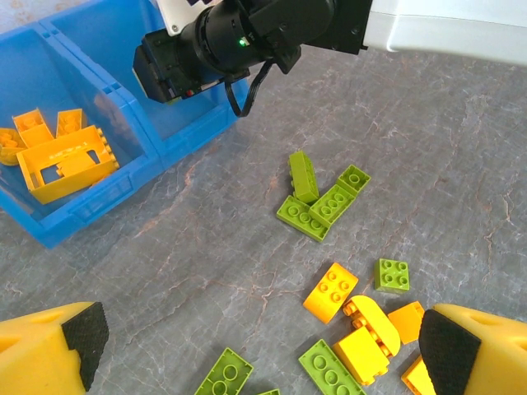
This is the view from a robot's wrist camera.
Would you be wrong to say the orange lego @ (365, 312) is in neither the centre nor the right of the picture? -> yes
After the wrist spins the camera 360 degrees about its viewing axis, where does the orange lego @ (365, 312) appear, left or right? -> right
